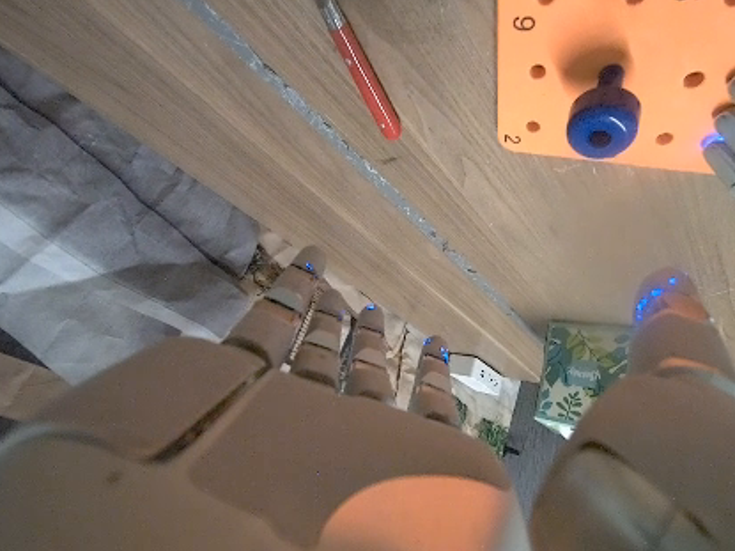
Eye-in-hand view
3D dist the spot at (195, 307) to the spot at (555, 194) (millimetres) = 432
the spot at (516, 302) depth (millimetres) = 521
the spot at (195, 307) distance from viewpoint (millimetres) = 522
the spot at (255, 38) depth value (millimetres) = 296
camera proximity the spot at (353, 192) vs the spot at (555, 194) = spot at (555, 194)
